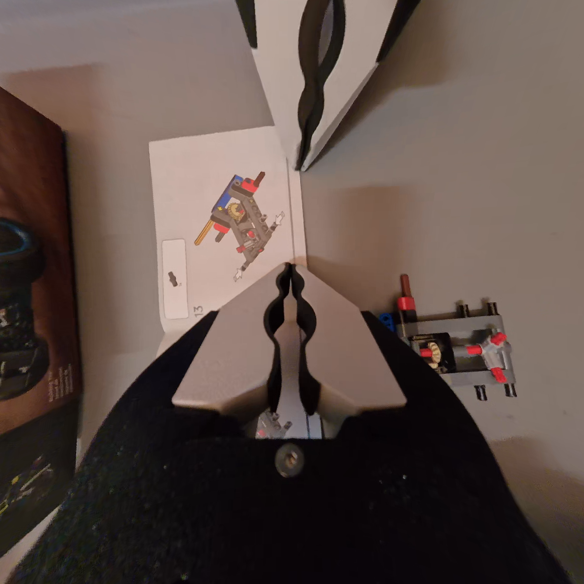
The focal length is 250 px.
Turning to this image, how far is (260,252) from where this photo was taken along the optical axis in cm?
16.8

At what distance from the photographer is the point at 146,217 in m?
0.17

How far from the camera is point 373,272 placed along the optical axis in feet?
0.54

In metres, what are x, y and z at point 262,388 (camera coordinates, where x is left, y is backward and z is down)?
(0.008, -0.069, 0.027)

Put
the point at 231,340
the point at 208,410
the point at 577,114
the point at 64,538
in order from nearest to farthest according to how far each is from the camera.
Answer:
the point at 64,538
the point at 208,410
the point at 231,340
the point at 577,114

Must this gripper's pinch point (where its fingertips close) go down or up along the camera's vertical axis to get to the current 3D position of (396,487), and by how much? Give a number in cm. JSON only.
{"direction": "down", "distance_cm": 5.1}

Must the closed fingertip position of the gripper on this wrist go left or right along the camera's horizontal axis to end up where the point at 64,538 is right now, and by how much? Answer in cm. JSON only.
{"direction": "left", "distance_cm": 4.0}

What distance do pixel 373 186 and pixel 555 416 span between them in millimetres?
192

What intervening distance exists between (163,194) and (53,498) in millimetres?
211

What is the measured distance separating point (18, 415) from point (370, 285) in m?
0.22

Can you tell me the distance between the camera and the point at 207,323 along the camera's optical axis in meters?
0.09

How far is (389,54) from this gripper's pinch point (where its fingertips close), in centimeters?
15.9

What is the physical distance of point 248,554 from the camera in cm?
3.9

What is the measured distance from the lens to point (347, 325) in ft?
0.30

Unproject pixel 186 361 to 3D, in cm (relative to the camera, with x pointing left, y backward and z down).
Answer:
(3.3, -7.6, 2.2)

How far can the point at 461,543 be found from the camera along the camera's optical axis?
4.0 cm

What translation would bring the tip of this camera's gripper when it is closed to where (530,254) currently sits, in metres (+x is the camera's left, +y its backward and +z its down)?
(-0.156, -0.007, -0.010)

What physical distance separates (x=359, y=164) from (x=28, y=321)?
0.23 metres

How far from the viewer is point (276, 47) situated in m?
0.11

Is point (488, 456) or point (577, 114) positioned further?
point (577, 114)

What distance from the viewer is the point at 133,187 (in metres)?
0.17

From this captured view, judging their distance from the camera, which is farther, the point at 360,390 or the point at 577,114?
the point at 577,114

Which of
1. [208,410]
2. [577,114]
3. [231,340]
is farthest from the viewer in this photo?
[577,114]

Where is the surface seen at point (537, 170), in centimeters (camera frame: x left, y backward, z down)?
(-16.0, -15.9, -7.9)

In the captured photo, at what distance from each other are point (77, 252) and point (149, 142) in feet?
0.31

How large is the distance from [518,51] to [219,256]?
9.34 inches
